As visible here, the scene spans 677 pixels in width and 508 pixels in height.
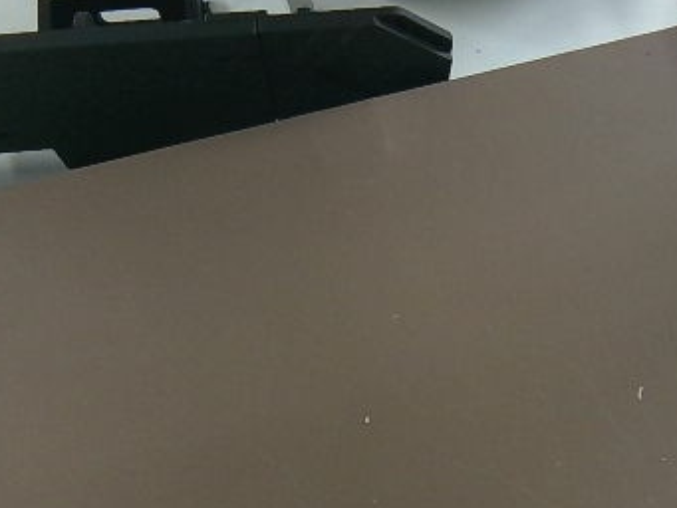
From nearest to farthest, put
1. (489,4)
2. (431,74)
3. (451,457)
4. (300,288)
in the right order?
(451,457)
(300,288)
(431,74)
(489,4)

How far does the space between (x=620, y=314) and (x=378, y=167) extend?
15.7 centimetres

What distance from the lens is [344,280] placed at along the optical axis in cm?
50.4

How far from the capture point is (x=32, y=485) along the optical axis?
47.5cm

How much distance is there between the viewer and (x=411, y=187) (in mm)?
519

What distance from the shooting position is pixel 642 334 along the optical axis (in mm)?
490

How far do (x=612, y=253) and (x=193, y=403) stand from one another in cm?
24.2

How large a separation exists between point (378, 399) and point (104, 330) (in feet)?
0.489

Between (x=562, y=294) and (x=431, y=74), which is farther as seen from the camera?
(x=431, y=74)

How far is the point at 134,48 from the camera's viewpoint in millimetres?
501

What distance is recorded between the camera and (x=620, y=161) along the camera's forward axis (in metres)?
0.521

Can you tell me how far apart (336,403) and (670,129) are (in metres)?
0.249

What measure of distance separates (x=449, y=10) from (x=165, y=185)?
268mm

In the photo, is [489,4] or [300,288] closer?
[300,288]

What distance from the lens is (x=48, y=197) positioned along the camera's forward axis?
1.715ft

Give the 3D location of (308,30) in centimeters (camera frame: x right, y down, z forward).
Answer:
(-1.5, -11.7, 49.8)

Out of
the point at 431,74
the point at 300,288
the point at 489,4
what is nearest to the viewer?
the point at 300,288

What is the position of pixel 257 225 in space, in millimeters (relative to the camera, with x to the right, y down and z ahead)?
(-44, -15, 515)

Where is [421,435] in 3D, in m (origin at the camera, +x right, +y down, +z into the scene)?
(0.043, 0.095, 0.477)

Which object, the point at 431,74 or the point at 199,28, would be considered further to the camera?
the point at 431,74

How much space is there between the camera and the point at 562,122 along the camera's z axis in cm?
52.9

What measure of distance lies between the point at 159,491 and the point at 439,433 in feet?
0.478

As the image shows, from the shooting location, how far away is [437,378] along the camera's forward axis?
0.486 metres
